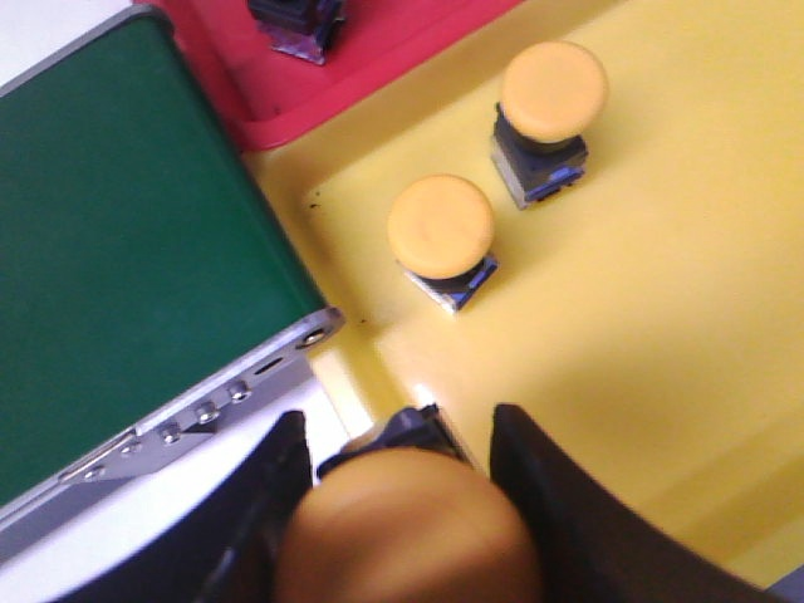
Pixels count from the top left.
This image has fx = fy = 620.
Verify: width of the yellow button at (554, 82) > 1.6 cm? Yes.
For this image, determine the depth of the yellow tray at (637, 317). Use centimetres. ~27.6 cm.
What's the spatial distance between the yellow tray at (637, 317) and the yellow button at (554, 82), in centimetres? ~11.4 cm.
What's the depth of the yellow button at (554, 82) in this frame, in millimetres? ~222 mm.
